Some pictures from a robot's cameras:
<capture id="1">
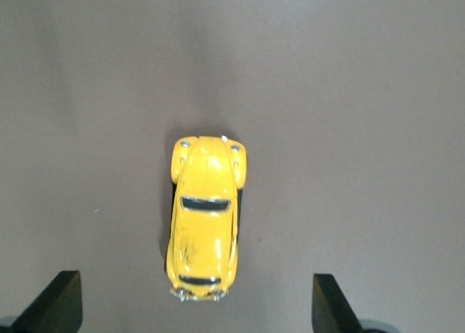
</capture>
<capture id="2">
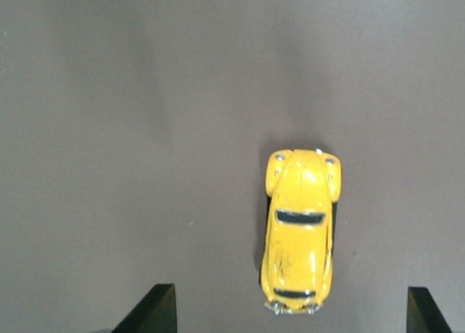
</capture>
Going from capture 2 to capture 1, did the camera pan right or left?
right
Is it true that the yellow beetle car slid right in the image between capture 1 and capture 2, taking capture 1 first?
yes
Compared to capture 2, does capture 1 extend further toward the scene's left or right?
right
